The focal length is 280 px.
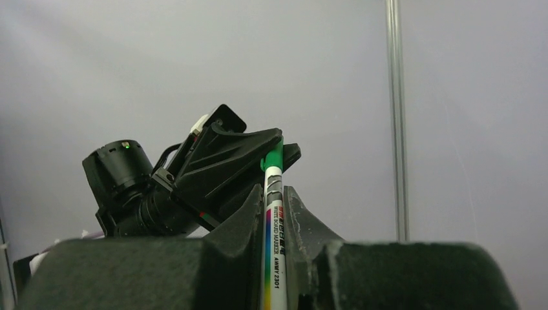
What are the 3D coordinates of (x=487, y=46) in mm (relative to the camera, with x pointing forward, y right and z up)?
(622, 475, 251)

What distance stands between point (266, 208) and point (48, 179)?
2.206 ft

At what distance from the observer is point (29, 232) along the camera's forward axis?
58.2cm

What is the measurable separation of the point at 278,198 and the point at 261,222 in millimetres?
20

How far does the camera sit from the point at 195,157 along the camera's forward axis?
0.733ft

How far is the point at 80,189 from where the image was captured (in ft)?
2.006

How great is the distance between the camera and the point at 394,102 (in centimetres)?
87.0

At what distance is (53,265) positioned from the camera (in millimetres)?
32

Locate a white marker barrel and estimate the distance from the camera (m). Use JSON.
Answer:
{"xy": [274, 252], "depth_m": 0.099}

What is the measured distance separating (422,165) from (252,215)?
85.0 cm

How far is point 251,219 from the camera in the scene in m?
0.097

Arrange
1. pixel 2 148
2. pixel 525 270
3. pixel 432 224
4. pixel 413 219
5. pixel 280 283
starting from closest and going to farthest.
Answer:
pixel 280 283, pixel 2 148, pixel 525 270, pixel 432 224, pixel 413 219

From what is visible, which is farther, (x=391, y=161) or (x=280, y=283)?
(x=391, y=161)

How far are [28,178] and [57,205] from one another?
0.077 m

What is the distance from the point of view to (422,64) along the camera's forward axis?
784 mm

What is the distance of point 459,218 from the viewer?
73.3 centimetres

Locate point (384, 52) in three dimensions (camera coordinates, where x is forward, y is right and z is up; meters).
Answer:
(0.865, 0.336, 0.329)

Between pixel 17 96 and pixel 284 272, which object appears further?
pixel 17 96
